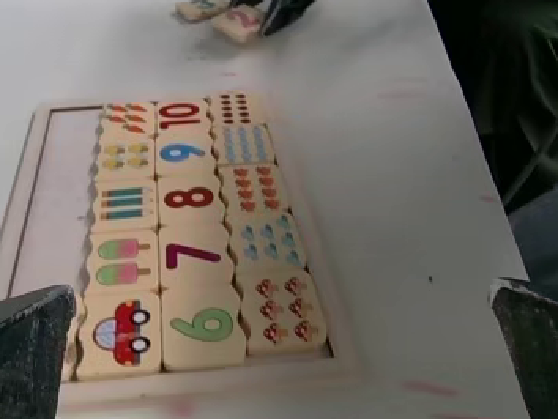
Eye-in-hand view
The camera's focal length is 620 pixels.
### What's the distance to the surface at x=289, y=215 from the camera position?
26.1 centimeters

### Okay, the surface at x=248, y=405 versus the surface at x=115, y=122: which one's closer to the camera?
the surface at x=248, y=405

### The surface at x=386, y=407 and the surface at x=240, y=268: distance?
7.4 centimeters

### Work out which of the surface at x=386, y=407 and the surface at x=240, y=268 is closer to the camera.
the surface at x=386, y=407

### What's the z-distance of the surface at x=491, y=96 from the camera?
87.8 centimeters

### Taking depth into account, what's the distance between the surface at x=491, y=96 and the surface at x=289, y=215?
69.8 centimeters

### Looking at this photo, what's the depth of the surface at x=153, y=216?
25.4 centimeters

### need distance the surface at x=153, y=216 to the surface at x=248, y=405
9.7 centimeters

